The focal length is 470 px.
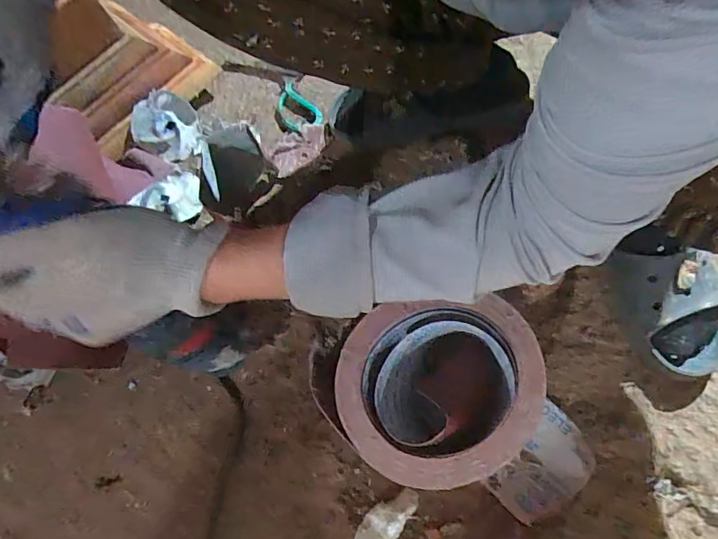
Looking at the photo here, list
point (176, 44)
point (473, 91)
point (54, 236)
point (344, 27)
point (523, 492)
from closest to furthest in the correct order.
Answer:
point (54, 236)
point (344, 27)
point (523, 492)
point (473, 91)
point (176, 44)

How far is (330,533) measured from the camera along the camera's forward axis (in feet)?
1.461

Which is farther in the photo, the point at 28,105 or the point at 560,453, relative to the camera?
the point at 560,453

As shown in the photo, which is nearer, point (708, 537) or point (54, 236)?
point (54, 236)

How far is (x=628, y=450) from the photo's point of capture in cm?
44.1

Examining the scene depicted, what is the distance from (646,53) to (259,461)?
0.467 m

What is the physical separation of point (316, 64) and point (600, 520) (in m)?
0.472

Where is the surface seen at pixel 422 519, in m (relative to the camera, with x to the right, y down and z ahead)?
(0.061, 0.237, 0.442)

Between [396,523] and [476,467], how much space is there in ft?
0.394

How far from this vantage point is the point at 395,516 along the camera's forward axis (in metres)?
0.439

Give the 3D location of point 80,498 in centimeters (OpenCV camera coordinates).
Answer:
(-28.9, 23.8, 50.7)

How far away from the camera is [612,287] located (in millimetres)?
499

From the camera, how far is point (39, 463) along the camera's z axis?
1.736ft

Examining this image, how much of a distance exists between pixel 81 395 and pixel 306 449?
27.8 cm

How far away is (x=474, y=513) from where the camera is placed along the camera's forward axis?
1.437ft

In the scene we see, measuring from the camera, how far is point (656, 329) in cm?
44.7

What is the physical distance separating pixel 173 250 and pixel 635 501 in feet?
1.487

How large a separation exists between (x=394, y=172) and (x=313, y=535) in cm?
43.5

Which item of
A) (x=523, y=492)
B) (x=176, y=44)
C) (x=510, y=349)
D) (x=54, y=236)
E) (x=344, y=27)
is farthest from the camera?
(x=176, y=44)

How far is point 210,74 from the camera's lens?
2.333 feet

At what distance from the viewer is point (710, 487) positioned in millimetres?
416

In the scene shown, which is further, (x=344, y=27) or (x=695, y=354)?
(x=695, y=354)

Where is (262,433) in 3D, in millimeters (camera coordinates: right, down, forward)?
(-99, 170, 493)
